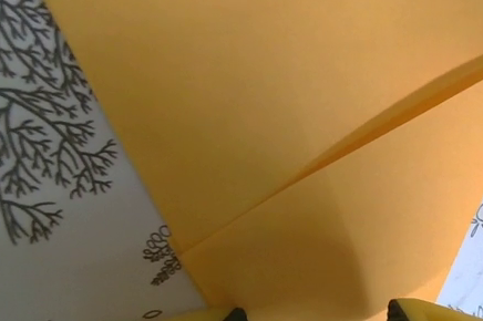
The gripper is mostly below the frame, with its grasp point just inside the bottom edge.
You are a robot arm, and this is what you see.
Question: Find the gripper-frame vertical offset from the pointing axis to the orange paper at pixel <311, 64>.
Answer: 5.2 cm up

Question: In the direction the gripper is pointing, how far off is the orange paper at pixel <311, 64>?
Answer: around 1.5 cm

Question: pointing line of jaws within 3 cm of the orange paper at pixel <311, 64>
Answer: no

